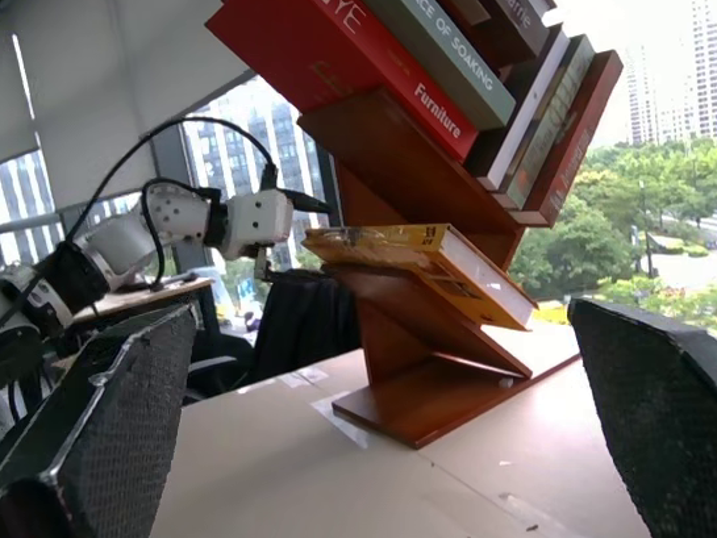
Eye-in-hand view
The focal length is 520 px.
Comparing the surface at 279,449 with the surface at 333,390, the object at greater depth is the surface at 333,390.
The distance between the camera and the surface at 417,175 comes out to 462mm.
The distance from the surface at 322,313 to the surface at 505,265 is 671mm.
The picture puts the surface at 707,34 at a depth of 942mm.
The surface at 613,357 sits 87mm from the camera.
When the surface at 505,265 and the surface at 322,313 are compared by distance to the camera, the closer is the surface at 505,265.
